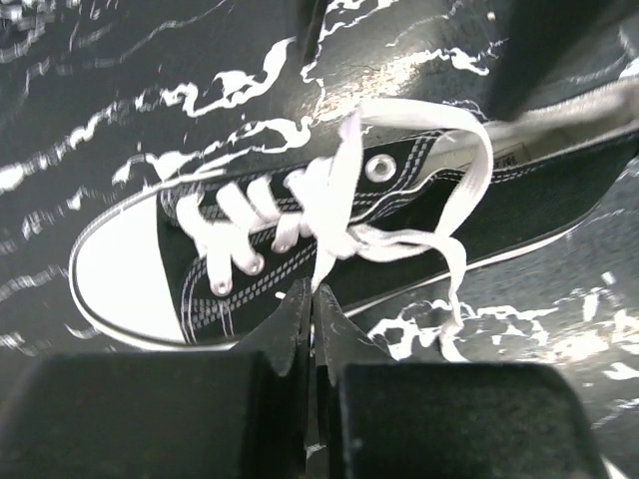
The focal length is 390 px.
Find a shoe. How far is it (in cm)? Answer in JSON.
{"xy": [181, 268], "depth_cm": 17.0}
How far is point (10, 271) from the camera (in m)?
0.233
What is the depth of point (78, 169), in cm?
23.4
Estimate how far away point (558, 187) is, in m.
0.158
